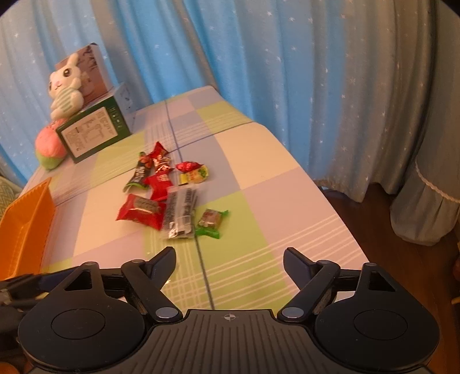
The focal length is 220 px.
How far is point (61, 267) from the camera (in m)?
0.268
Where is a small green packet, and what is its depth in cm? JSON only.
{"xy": [211, 223], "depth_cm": 25.7}
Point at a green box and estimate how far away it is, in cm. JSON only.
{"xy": [93, 133], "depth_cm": 48.6}
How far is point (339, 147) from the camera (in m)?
0.983
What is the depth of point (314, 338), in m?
0.046
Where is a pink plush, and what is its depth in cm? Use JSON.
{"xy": [49, 149], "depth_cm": 47.7}
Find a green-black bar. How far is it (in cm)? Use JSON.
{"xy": [138, 177], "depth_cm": 36.1}
